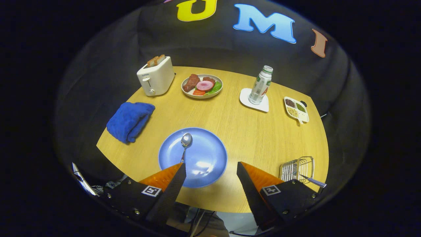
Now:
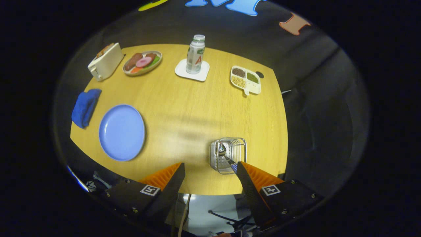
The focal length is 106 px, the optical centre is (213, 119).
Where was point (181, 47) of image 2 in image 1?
[234, 75]
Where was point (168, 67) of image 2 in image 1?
[230, 95]
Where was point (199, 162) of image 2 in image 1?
hidden
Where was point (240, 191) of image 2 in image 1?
hidden
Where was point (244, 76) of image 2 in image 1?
[295, 106]
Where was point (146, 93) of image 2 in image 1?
[215, 119]
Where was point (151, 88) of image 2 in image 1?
[220, 114]
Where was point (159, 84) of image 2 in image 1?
[227, 112]
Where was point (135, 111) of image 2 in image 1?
[207, 136]
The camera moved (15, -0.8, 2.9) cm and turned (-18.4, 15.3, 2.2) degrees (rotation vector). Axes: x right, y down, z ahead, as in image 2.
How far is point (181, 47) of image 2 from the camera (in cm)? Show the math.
Same point in image 1: (234, 75)
Lens distortion: too large to triangulate
Depth by eye: about 42.6 cm
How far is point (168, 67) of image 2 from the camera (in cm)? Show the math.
Same point in image 1: (230, 95)
Lens distortion: too large to triangulate
Depth by eye: about 37.0 cm
